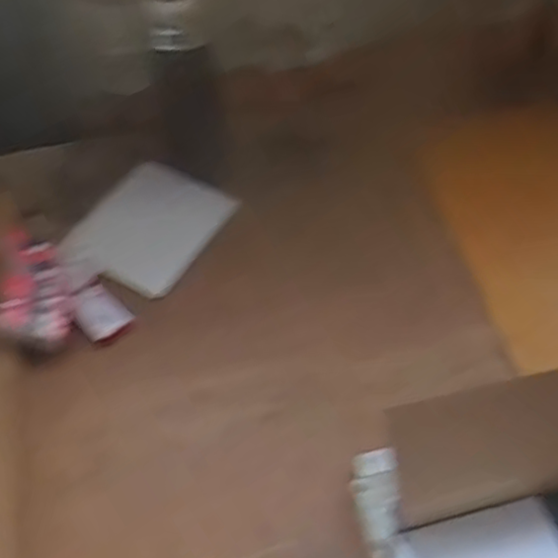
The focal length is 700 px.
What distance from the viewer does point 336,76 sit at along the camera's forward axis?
36.09 inches

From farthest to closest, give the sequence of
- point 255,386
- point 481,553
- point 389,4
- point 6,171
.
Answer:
point 6,171 > point 389,4 > point 255,386 > point 481,553

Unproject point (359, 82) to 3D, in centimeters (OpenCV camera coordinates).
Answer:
(10.8, -26.1, 91.8)

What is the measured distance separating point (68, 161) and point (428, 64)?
1.621ft

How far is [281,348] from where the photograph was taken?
780mm

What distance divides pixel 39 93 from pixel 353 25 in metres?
0.405

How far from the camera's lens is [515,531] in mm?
542

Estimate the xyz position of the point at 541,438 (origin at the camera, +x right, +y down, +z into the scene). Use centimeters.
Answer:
(19.6, 11.9, 52.0)

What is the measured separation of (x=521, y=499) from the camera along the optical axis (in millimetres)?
545

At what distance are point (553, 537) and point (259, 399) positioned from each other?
12.91 inches

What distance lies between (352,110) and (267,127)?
119mm

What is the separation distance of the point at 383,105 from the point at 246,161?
0.670 feet

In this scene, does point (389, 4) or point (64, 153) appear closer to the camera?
point (389, 4)

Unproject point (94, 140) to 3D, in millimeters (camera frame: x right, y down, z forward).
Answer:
(-245, -184, 930)

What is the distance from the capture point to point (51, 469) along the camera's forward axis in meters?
0.698

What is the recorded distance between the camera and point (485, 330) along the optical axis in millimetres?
772

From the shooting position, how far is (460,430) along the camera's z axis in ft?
1.672

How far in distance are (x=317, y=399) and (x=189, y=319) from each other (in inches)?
6.95

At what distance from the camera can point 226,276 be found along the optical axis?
2.671ft

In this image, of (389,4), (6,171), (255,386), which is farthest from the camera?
(6,171)

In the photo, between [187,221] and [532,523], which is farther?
[187,221]

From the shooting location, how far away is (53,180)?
936 millimetres

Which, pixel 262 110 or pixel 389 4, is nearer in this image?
pixel 389 4
